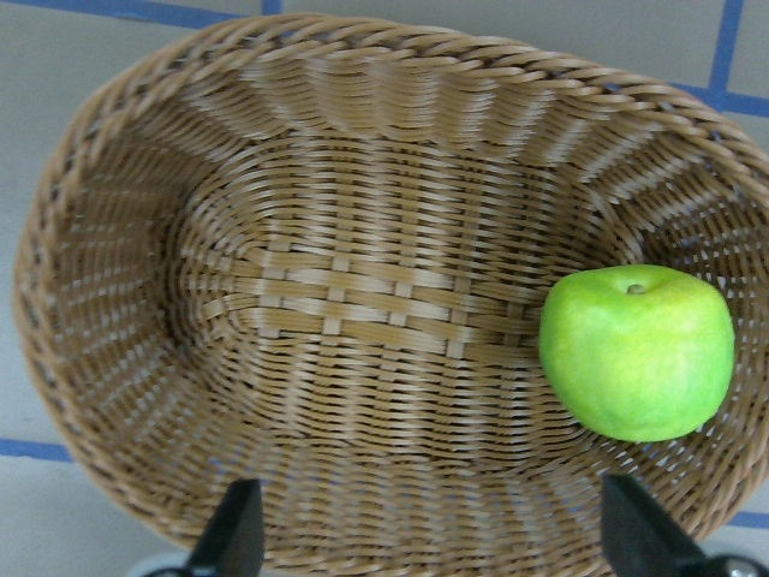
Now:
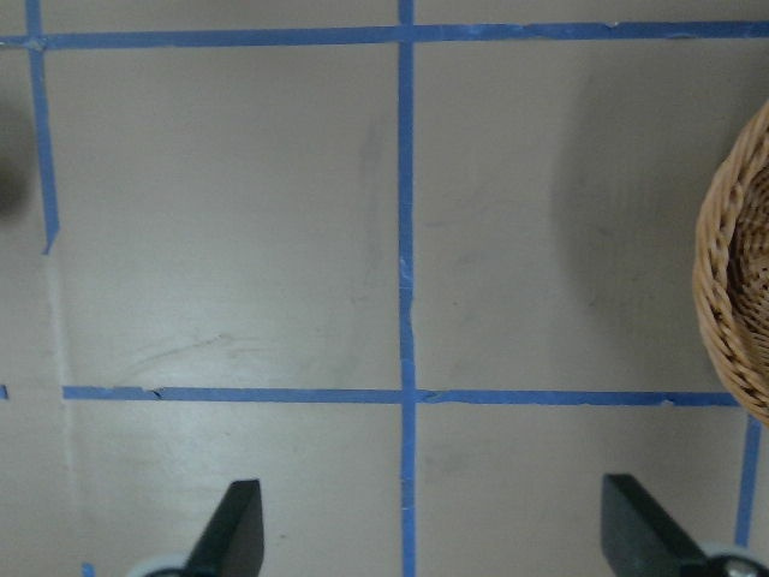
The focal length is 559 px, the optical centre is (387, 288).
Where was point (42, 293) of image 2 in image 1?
out of view
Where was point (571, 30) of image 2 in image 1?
out of view
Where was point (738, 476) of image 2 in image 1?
hidden
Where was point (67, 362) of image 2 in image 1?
out of view
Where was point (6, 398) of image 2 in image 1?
out of view
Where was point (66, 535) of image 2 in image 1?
out of view
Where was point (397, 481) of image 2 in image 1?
out of view
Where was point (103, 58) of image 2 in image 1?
out of view
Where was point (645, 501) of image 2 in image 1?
on the gripper
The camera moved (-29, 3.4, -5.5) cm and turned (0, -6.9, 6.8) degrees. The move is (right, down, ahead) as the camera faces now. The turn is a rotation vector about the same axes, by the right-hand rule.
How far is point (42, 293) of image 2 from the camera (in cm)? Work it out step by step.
Match in image 1: out of view, so can't triangulate
Depth ≈ 39.1 cm
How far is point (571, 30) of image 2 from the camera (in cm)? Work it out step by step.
Match in image 1: out of view, so can't triangulate
Depth ≈ 34.5 cm
